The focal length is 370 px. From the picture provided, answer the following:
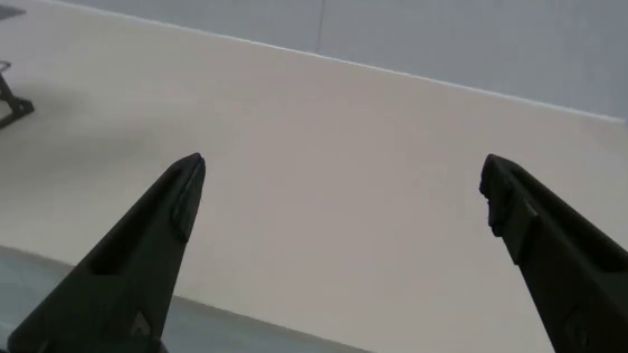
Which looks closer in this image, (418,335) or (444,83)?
(418,335)

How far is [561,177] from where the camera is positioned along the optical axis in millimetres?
490

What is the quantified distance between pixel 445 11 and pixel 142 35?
0.573 m

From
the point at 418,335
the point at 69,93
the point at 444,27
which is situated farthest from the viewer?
the point at 444,27

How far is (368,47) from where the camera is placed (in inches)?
28.43

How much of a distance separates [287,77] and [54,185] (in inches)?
14.64

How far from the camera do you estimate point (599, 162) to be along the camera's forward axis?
1.726 ft

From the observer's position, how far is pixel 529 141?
21.63 inches

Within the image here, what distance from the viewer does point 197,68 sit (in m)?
0.615

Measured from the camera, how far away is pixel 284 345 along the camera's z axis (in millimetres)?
289

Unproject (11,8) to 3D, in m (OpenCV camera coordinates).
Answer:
(-0.624, -0.348, 0.749)

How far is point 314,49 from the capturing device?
0.750 metres

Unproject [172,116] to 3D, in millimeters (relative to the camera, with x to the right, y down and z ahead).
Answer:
(-195, -82, 502)

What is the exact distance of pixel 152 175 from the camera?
1.344ft

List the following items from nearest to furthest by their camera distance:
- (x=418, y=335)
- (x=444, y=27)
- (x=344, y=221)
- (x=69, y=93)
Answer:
1. (x=418, y=335)
2. (x=344, y=221)
3. (x=69, y=93)
4. (x=444, y=27)

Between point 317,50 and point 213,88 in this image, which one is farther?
point 317,50

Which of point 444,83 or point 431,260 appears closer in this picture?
point 431,260

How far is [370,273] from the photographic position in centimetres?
34.2

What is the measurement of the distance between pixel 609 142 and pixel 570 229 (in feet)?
2.117

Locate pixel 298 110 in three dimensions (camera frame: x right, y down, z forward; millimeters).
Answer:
(-23, -99, 545)

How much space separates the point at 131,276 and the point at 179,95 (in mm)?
517

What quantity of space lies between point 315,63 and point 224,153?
1.015 feet

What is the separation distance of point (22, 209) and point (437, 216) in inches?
16.97
